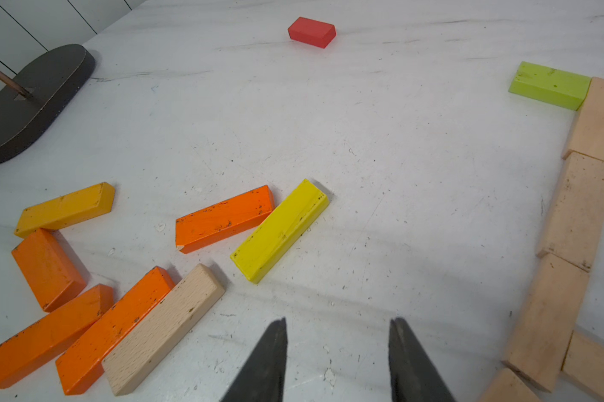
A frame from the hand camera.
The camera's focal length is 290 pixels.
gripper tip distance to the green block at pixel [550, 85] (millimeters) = 293
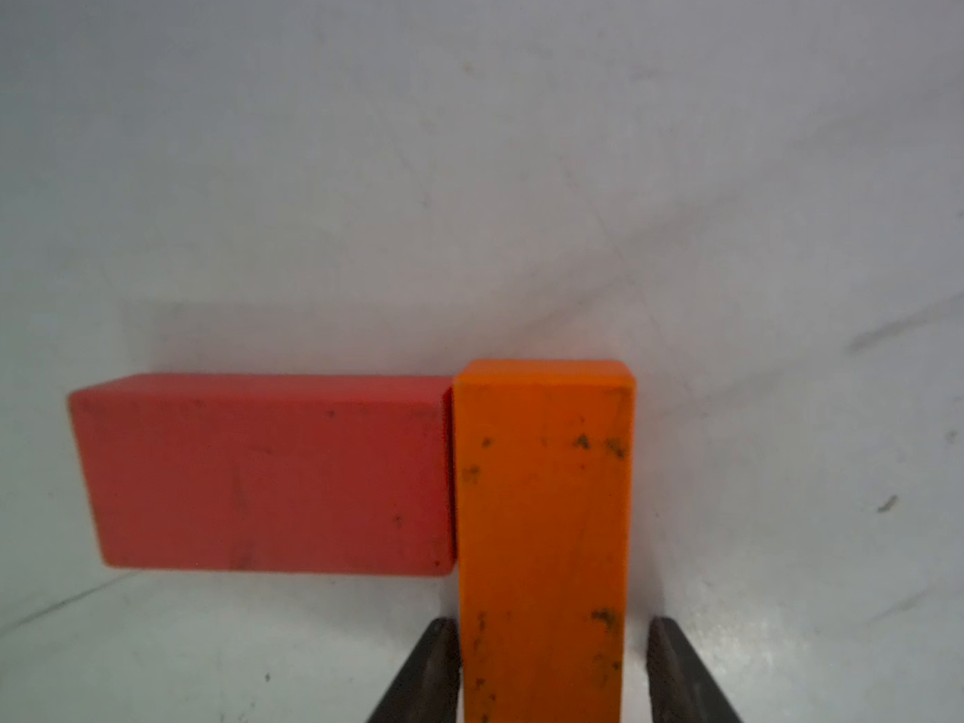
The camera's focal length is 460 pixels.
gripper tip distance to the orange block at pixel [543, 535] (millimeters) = 35
